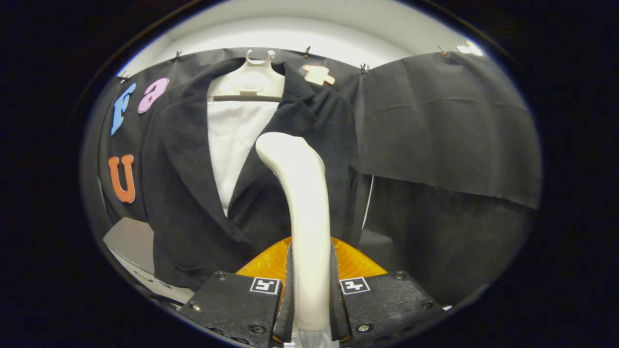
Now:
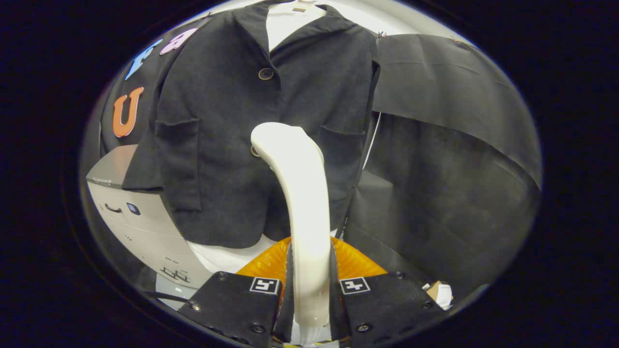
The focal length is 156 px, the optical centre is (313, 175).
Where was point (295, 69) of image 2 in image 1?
[260, 220]
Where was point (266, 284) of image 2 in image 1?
on the gripper
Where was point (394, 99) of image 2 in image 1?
[384, 158]
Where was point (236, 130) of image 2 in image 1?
hidden
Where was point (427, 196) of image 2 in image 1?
[425, 250]
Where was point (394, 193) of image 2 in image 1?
[394, 246]
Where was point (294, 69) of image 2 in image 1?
[259, 221]
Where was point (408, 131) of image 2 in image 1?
[402, 189]
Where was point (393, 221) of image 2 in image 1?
hidden
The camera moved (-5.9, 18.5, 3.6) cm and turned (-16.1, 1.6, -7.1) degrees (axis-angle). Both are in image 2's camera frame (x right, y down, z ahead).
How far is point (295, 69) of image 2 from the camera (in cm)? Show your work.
Same point in image 1: (260, 220)
Lens distortion: too large to triangulate
Depth by eye ≈ 17.8 cm
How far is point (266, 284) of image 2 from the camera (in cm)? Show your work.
Same point in image 1: it moves with the camera, so can't triangulate
Depth by eye ≈ 5.8 cm
